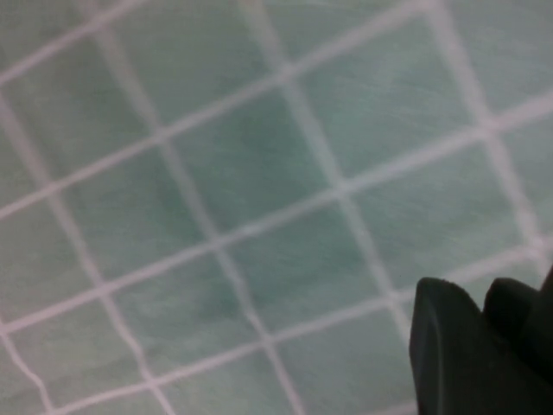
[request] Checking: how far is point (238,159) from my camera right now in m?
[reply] 0.176
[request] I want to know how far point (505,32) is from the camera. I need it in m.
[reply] 0.153
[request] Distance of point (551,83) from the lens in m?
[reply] 0.153
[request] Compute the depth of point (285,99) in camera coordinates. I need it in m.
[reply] 0.169
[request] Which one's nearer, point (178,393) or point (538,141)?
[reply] point (538,141)
